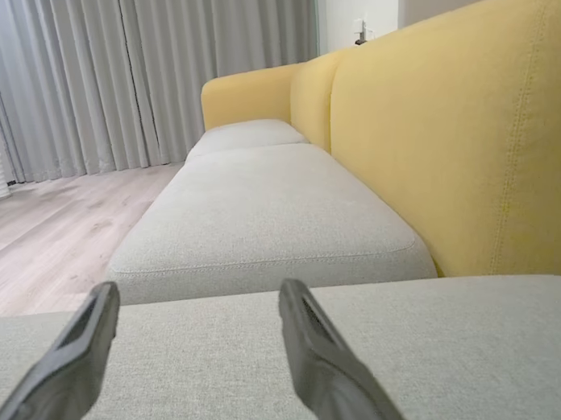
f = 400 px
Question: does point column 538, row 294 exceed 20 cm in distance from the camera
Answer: yes

